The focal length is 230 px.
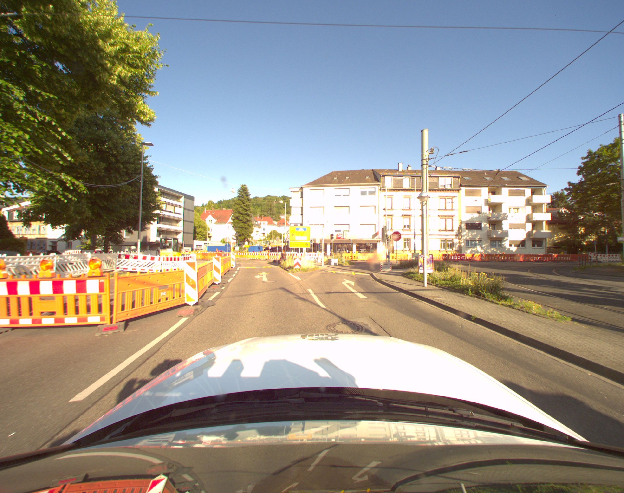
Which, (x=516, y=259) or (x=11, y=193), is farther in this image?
(x=516, y=259)

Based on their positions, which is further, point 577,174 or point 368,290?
point 577,174

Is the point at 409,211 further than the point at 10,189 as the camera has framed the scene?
Yes

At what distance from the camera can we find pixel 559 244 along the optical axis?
44075mm

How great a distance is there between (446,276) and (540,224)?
41.7 meters

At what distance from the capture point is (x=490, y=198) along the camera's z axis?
39002 mm

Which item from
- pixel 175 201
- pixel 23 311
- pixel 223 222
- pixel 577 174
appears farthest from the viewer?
pixel 223 222

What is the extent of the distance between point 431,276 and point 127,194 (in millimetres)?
21101

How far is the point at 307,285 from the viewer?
1032 cm

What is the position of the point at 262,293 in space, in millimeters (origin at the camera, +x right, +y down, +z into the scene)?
(-1952, 1751, 8493)

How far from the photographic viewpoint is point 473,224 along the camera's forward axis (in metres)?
38.0

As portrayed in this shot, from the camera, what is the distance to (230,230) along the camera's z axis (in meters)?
79.4

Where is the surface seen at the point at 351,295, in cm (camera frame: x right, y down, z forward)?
(119, 171, 801)

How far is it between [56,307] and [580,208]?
1603 inches

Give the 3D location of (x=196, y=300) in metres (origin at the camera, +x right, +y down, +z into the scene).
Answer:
(-3.13, 1.43, 6.09)

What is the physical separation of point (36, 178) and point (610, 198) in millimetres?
43259

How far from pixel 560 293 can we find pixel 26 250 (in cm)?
4132

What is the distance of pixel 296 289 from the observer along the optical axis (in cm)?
931

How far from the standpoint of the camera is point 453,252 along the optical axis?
109ft

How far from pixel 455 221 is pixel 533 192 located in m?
15.3

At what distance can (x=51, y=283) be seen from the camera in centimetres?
455

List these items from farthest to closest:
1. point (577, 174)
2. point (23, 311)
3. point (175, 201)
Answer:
point (175, 201) → point (577, 174) → point (23, 311)

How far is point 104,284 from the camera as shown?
4.66 meters
